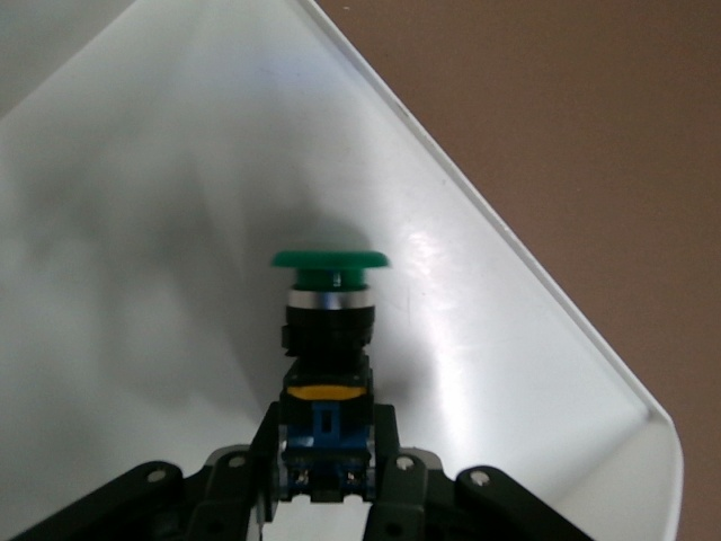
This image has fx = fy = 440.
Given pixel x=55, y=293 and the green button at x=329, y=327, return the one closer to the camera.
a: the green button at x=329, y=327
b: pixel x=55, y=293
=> a
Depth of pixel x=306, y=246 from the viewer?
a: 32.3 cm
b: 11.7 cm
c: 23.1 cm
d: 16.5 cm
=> d
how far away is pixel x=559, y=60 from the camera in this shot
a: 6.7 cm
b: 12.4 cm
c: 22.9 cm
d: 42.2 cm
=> c
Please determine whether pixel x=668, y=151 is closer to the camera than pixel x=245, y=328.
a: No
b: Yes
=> a
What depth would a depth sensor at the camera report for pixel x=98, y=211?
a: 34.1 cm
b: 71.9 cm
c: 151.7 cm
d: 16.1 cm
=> d
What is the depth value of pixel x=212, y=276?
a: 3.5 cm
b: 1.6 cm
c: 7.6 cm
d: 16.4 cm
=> d
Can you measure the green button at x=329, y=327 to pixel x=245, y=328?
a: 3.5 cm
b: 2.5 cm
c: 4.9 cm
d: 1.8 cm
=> c
